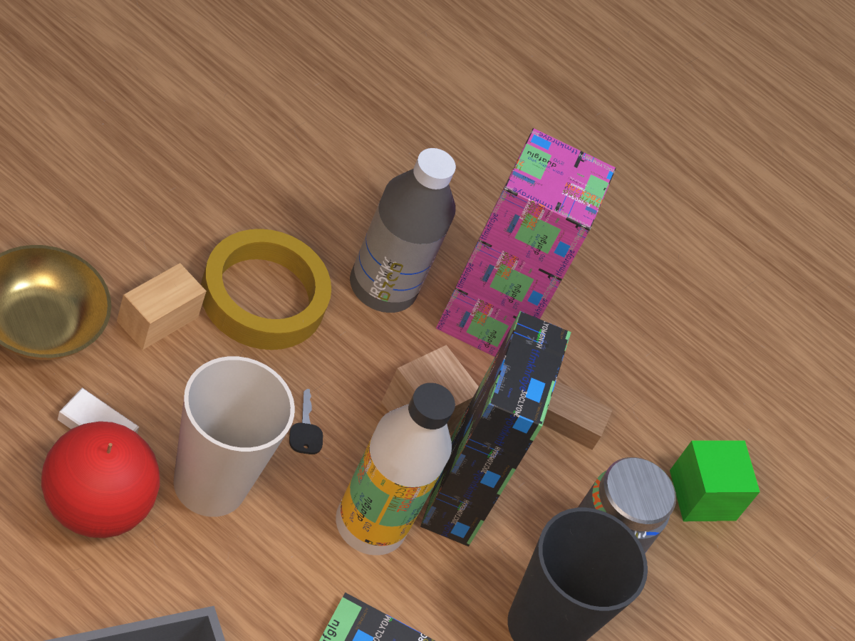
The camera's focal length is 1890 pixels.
distance camera to the box at (496, 428) = 1.32m
the bowl at (50, 303) camera distance = 1.46m
pixel (318, 332) depth from viewpoint = 1.52m
estimated depth of the cup at (583, 571) = 1.41m
